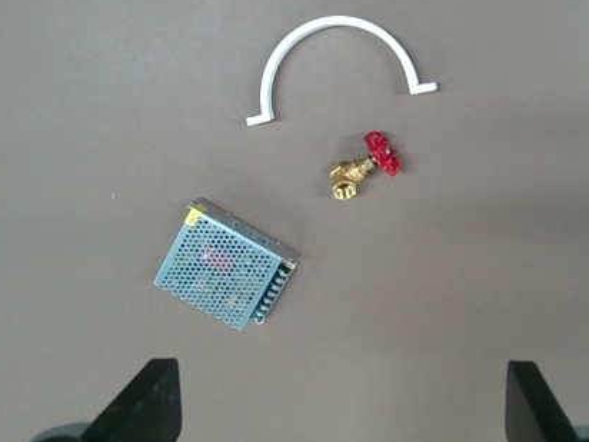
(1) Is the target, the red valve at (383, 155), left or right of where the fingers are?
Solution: Right
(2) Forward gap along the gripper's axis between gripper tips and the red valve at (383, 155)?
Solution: 39.8cm
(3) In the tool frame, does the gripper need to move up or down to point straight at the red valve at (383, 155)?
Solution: Up
